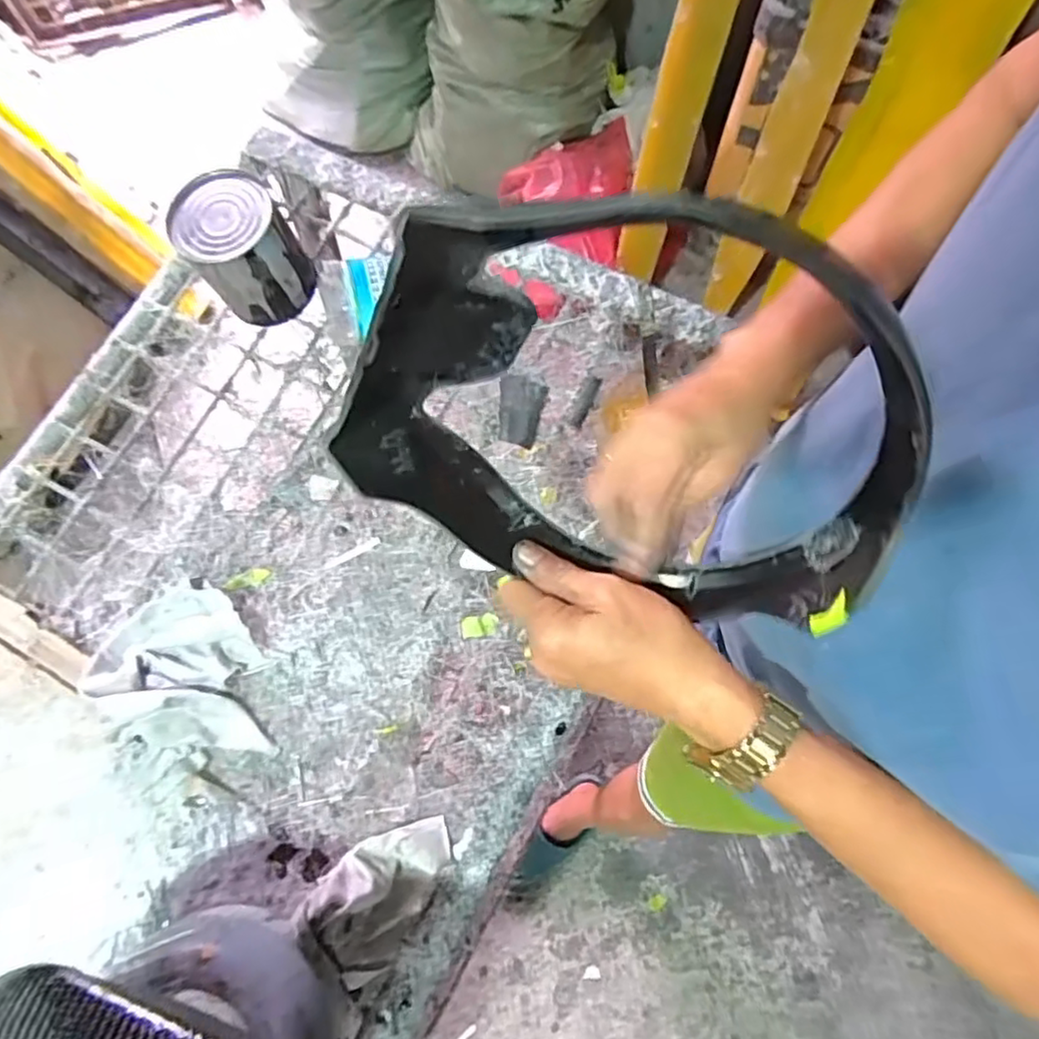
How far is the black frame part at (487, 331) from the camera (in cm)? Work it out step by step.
Edge pixels: (329, 439), (930, 439)
Real size ~ 26.6 cm
Size in the image = 930 - 329 = 601 px
Focal length ~ 660 px
Depth = focal length * real size / size in the image = 660 * 26.6 / 601 = 29.2 cm
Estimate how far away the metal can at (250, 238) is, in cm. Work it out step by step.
Edge pixels: (194, 178), (286, 323)
Real size ~ 17.0 cm
Size in the image = sqrt((286 - 194)**2 + (323 - 178)**2) = 172 px
Depth = focal length * real size / size in the image = 660 * 17.0 / 172 = 65.2 cm
